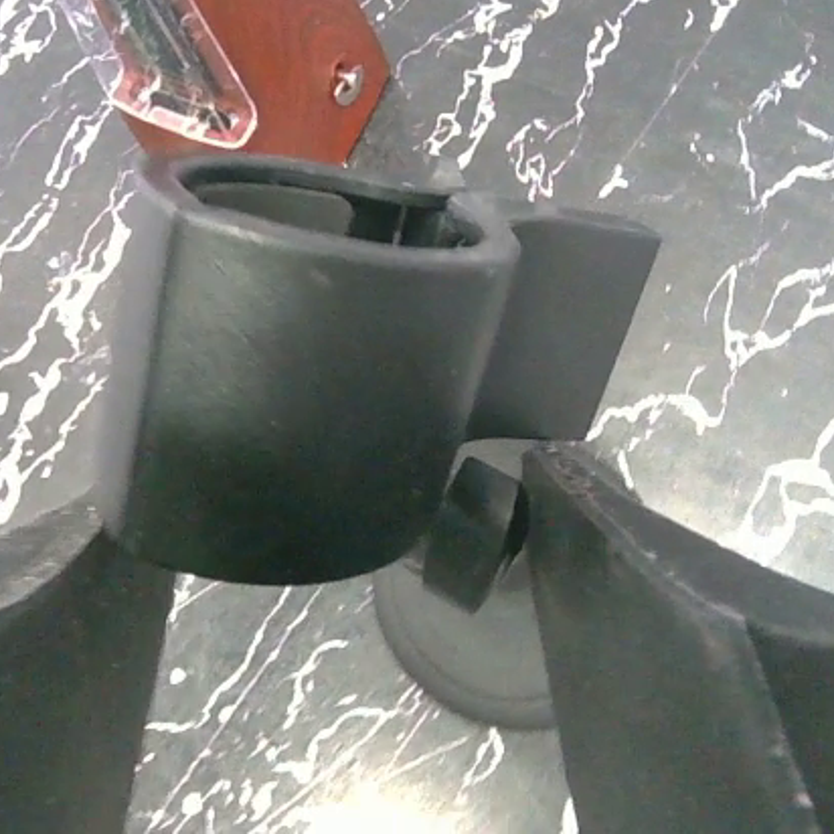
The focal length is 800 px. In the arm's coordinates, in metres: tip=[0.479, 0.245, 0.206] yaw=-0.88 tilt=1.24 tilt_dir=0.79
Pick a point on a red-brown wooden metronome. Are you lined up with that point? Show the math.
Red-brown wooden metronome: at (227, 39)
Going straight down, the gripper lands at: (353, 461)
Gap right in the picture: about -0.071 m
Gap up in the picture: about 0.182 m
Picture right, in the arm's axes = (cos(yaw), sin(yaw)) = (cos(-0.88), sin(-0.88)) = (0.637, -0.771)
Picture up, in the arm's axes = (-sin(yaw), cos(yaw)) = (0.771, 0.637)
Move = gap right * picture right + gap up * picture up = -0.071 * (0.637, -0.771) + 0.182 * (0.771, 0.637) = (0.095, 0.171) m
Goal = tip + move = (0.479, 0.245) + (0.095, 0.171) = (0.574, 0.416) m
Distance to move = sqrt(0.095^2 + 0.171^2) = 0.196 m
Lined up (within 0.02 m)? 0.196 >= 0.02, so no
